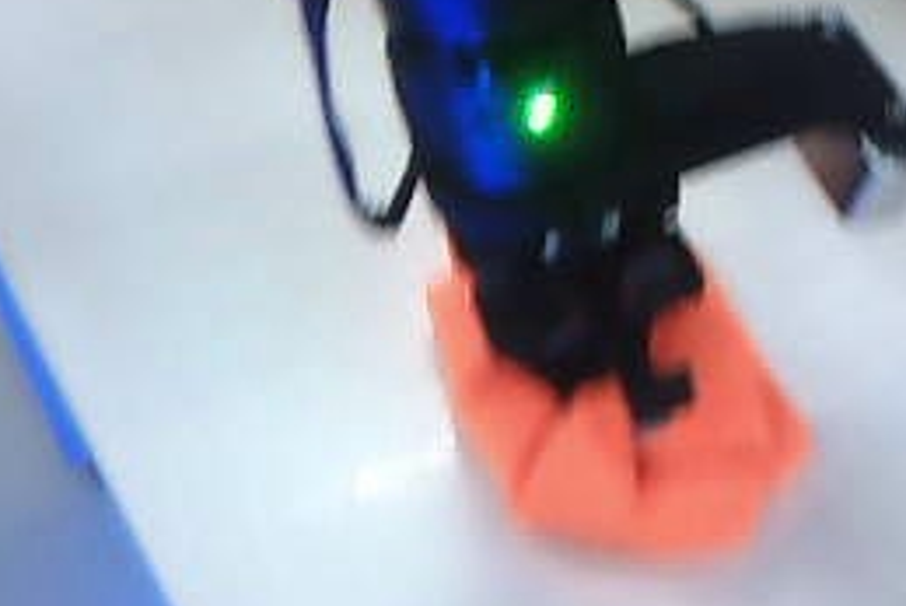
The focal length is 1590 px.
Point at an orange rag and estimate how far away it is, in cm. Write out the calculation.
Pixel: (683, 485)
Endpoints: (455, 409), (804, 424)
Size in pixels = sqrt((804 - 455)**2 + (424 - 409)**2) = 349 px
Real size ~ 10.0 cm
Distance = focal length * real size / size in pixels = 1590 * 10.0 / 349 = 45.6 cm
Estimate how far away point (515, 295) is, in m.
0.406
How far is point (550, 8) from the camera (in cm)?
35.5
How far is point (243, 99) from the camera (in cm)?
57.9
